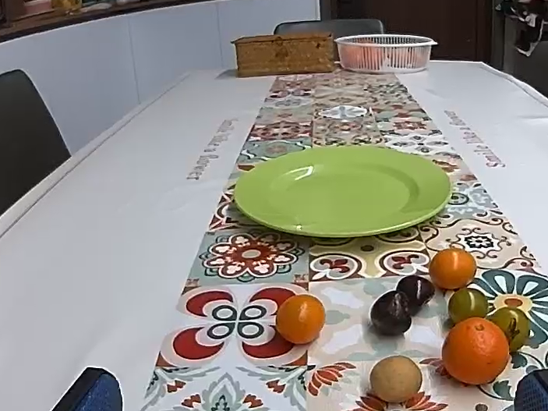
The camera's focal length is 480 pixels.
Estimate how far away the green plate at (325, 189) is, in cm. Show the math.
True span ≈ 21.4 cm
Edge pixels: (235, 191), (450, 191)
Span in the image = 450 − 235 = 215 px
Depth = focal length × true span / span in the image = 480 × 21.4 / 215 = 47.8 cm
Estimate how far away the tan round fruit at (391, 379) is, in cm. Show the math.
True span ≈ 2.8 cm
Edge pixels: (369, 379), (421, 379)
Span in the image = 421 − 369 = 52 px
Depth = focal length × true span / span in the image = 480 × 2.8 / 52 = 25.8 cm
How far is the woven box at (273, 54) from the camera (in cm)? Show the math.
True span ≈ 24.8 cm
Edge pixels: (236, 57), (333, 51)
Span in the image = √((333 − 236)² + (57 − 51)²) = 97 px
Depth = focal length × true span / span in the image = 480 × 24.8 / 97 = 122.7 cm
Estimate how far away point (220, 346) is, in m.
0.306
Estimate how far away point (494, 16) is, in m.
2.231
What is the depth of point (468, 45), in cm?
243.7
